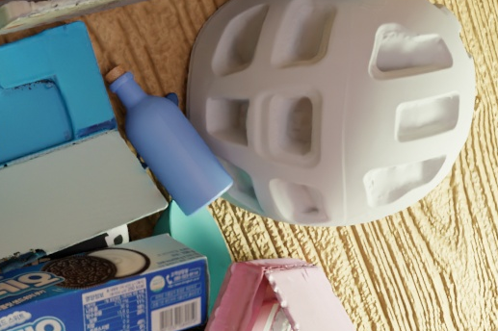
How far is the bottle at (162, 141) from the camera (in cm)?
70.4
